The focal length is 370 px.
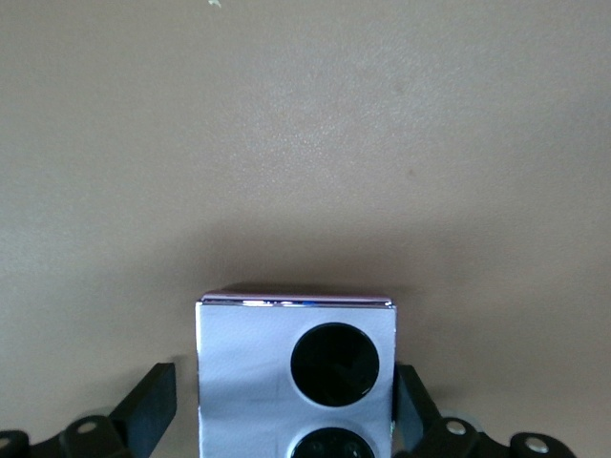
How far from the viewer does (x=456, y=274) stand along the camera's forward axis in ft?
0.475

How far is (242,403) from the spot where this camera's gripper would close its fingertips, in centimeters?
3.2

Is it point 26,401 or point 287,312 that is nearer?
point 287,312

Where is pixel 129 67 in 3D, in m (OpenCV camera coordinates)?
(-0.069, -0.064, 0.142)

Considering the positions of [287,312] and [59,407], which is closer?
[287,312]

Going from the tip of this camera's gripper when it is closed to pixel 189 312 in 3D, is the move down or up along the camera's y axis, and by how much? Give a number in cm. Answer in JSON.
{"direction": "up", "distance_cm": 3.0}

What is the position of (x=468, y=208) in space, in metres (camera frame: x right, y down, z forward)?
(0.062, -0.010, 0.142)

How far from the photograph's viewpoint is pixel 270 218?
0.145 metres

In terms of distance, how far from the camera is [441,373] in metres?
0.148

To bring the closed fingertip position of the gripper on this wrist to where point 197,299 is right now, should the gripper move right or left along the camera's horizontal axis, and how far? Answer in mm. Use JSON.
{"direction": "left", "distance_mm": 35}

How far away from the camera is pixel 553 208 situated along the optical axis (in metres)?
0.141

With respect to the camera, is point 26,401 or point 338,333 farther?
point 26,401

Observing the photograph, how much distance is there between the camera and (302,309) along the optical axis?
0.435 ft

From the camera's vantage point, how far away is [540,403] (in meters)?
0.147

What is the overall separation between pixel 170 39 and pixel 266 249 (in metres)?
0.089

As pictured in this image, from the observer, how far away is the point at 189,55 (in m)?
0.141

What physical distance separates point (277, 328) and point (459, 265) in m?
0.075

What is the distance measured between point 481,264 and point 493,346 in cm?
3.4

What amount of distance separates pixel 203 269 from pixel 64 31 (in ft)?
0.348

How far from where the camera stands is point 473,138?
14.0 centimetres

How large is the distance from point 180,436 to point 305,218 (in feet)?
0.346

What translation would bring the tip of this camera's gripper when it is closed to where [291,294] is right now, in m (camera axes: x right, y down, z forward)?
(0.004, -0.038, -0.017)

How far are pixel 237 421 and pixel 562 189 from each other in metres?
0.151

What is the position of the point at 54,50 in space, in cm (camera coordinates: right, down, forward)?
(-9.8, -7.1, 14.2)

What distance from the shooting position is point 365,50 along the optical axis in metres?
0.138
